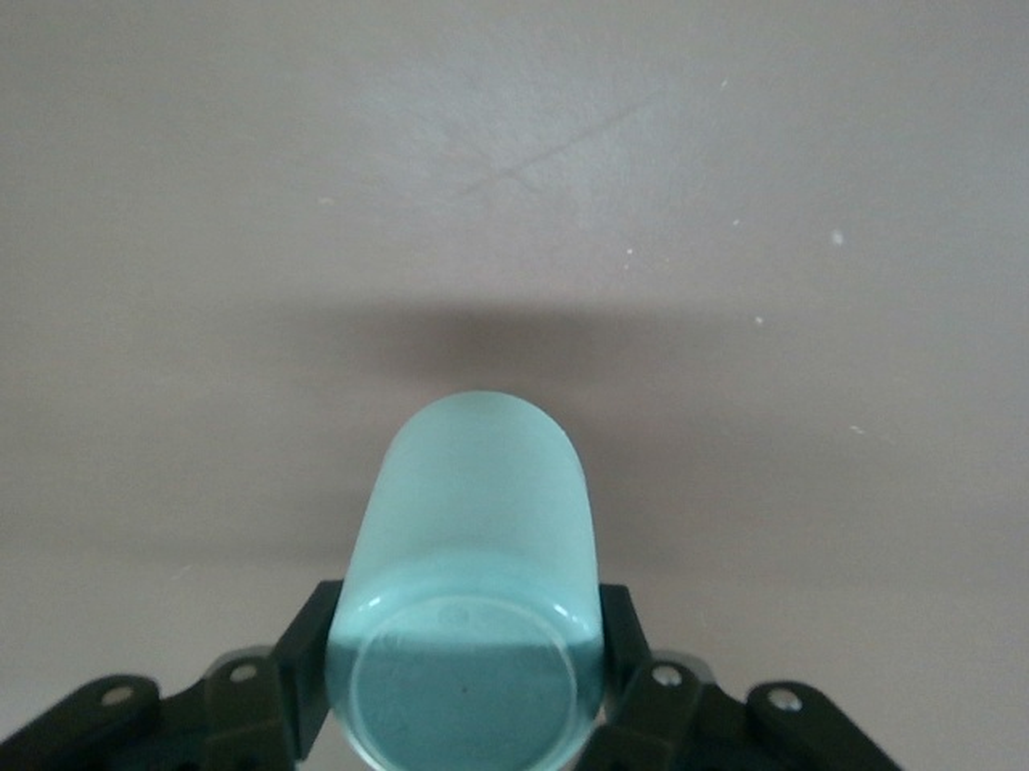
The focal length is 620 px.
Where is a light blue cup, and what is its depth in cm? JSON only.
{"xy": [467, 651], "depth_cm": 11.9}
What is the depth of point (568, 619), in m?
0.12
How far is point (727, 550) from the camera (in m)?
0.28
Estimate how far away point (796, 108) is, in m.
0.23
